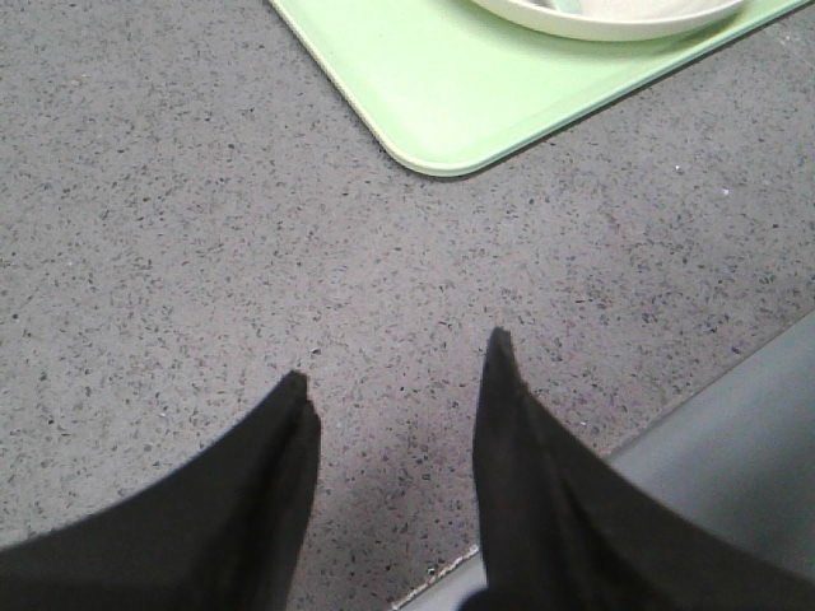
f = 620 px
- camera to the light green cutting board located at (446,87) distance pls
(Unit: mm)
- 334 mm.
